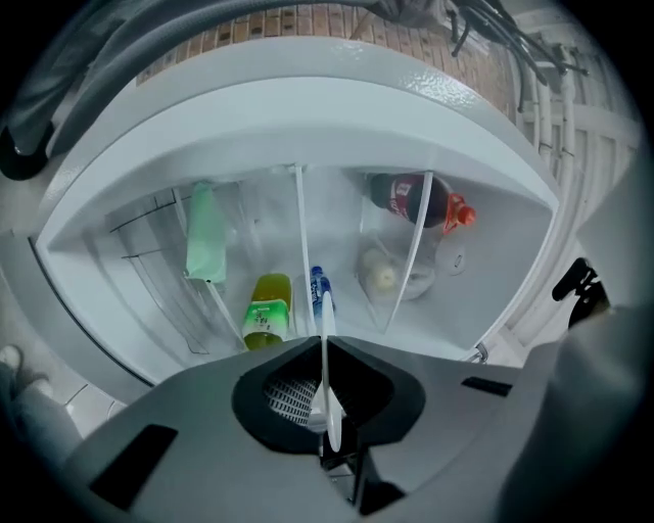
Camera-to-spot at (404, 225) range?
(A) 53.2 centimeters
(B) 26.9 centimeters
(A)
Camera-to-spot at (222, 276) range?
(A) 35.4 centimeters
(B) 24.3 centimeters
(B)
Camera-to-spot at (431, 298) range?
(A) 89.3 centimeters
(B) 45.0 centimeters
(B)
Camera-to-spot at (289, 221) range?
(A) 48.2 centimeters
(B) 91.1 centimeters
(A)
